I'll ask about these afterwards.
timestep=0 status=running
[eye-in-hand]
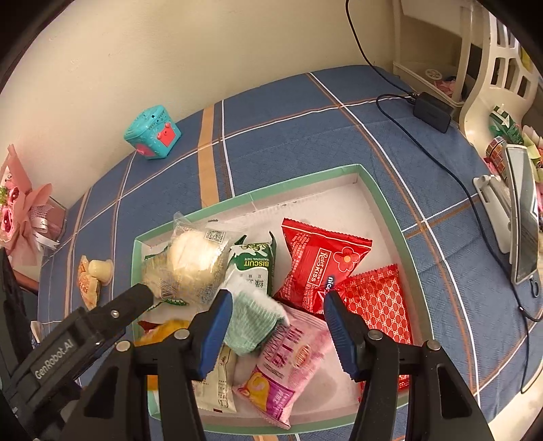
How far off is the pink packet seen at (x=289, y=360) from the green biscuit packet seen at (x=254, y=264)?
0.086m
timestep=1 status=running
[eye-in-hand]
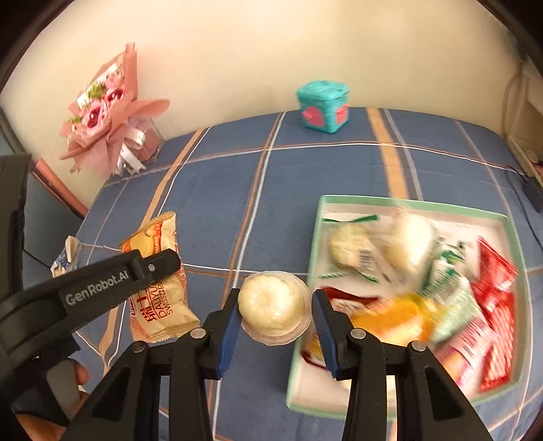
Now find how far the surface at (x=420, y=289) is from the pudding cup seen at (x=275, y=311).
0.162m
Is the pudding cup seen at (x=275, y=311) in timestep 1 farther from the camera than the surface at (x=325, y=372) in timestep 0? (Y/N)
N
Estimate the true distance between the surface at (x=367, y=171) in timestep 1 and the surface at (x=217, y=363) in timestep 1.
0.301m
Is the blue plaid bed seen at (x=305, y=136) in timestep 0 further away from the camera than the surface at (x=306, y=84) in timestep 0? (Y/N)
N
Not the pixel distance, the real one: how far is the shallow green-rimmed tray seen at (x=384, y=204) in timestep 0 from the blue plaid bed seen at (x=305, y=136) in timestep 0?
0.151m
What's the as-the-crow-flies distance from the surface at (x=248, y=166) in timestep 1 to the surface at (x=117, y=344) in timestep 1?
0.382m
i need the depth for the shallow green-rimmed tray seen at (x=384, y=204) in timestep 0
0.176m
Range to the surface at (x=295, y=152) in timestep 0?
0.253m
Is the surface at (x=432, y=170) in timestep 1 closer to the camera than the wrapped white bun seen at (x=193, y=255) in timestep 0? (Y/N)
N
